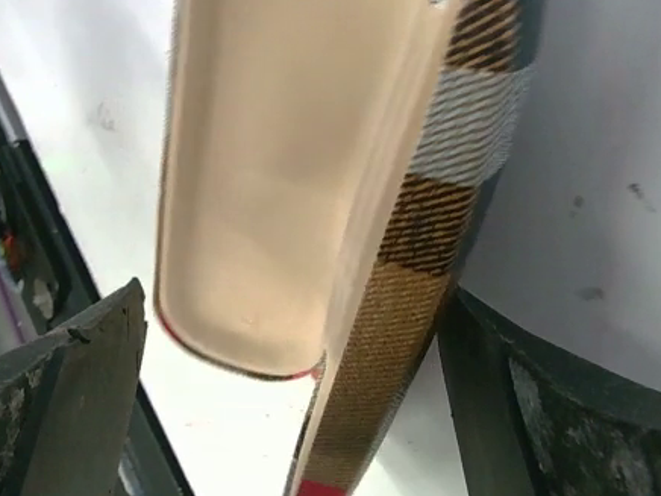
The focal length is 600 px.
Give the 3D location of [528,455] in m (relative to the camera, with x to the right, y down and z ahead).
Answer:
(0.029, 0.030, 0.088)

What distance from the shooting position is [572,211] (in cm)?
13.0

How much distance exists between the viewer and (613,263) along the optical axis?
5.01 inches

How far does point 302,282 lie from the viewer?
0.593 feet

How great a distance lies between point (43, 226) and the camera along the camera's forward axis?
0.39 m

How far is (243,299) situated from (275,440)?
85 mm

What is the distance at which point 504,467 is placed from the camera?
0.10 metres

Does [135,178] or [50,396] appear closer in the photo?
[50,396]

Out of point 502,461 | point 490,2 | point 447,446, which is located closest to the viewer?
point 490,2

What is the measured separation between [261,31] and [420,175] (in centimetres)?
6.8

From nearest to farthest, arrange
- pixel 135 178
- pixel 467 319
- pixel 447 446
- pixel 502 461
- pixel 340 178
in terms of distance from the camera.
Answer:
pixel 502 461, pixel 467 319, pixel 340 178, pixel 447 446, pixel 135 178

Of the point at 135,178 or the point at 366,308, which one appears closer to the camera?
the point at 366,308

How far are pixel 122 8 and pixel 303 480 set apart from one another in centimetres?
20.9

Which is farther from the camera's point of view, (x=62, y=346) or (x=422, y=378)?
(x=422, y=378)

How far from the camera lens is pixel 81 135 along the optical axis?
31.2 cm

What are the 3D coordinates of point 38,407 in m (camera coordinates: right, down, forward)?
(-0.044, 0.024, 0.090)

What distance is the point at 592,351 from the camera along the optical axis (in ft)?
0.45

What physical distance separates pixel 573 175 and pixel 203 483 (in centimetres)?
25.8

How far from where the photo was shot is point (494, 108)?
86 mm

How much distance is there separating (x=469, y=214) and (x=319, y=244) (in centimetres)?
8.1

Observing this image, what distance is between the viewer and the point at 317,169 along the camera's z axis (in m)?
0.16

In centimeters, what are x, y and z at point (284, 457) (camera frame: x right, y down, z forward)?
(-1.9, 8.5, 24.6)

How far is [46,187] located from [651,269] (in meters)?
0.36
